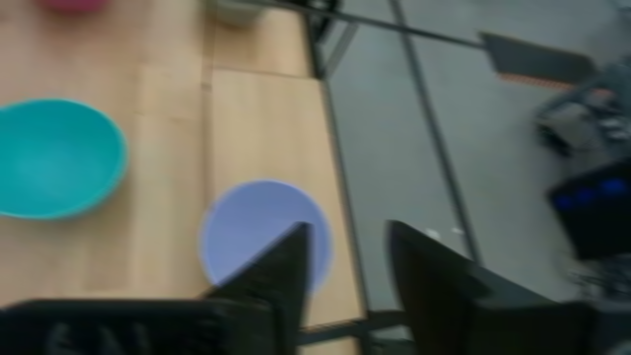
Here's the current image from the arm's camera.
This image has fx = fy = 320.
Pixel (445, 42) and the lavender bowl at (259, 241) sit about 2.38 metres from each other.
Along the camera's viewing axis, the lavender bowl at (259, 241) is 0.42 metres out.
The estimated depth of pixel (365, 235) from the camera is 1.47 metres.
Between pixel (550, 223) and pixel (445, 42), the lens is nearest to pixel (550, 223).
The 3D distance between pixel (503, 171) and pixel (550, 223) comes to 0.41 metres.
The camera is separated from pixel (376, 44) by 2.03 metres.
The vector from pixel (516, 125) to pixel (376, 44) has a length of 1.12 metres.
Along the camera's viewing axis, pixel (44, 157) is 0.40 metres out.
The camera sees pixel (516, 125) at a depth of 2.18 metres.
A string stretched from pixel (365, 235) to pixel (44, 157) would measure 1.25 metres.
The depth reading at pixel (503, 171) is 1.96 metres.
